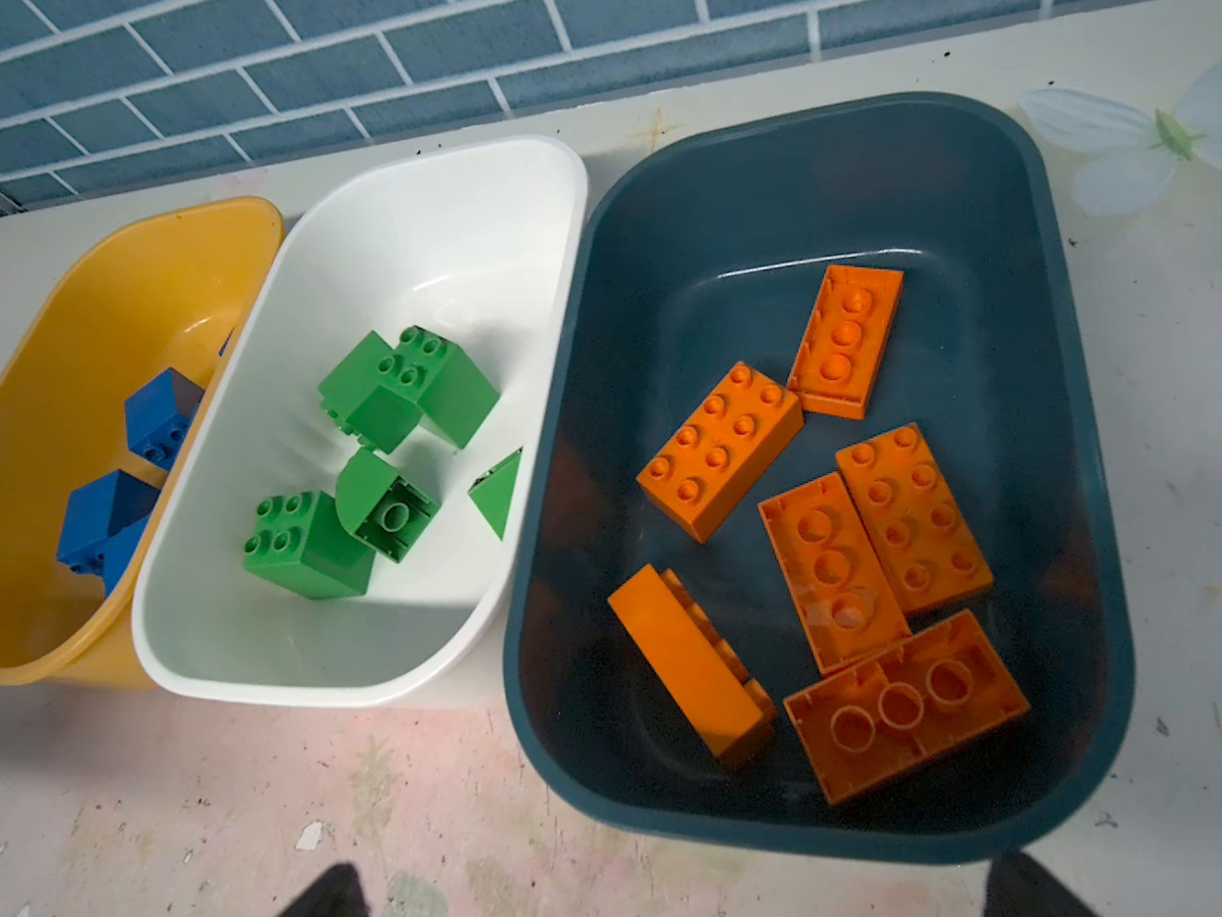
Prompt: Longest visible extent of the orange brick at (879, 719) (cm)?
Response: 6.4 centimetres.

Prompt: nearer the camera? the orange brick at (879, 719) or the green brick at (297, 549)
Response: The orange brick.

